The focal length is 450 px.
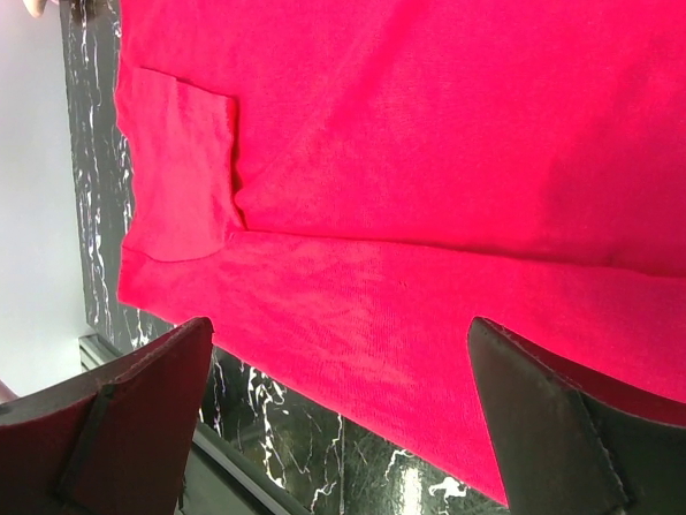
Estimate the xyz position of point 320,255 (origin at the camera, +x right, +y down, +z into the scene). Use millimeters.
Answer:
(-13, -1, 262)

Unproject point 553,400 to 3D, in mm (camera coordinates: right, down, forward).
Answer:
(42, 29, 89)

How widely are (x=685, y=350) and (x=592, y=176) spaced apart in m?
0.063

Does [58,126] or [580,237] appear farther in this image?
[58,126]

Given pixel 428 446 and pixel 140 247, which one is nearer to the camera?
pixel 428 446

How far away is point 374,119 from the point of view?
0.224 m

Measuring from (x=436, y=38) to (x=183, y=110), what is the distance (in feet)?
0.788

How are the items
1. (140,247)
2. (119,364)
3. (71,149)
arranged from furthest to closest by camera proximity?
(71,149), (140,247), (119,364)

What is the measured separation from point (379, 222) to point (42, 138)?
65.8 centimetres

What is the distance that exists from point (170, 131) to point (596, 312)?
35.4 centimetres

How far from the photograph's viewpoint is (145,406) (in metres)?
0.099

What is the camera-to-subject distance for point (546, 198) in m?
0.167

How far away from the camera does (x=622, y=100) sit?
0.146 meters

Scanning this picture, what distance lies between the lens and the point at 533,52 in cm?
16.5

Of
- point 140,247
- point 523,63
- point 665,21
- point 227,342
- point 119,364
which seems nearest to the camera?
point 119,364

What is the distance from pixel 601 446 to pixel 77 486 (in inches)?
3.43

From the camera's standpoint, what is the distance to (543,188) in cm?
16.7

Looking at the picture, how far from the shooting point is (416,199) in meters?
0.210

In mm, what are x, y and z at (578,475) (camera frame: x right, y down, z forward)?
(43, 40, 80)

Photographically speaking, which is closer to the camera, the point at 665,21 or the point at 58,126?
the point at 665,21

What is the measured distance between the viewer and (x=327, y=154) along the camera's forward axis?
0.250m

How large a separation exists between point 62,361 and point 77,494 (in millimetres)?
793

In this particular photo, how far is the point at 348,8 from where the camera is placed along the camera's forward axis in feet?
0.752
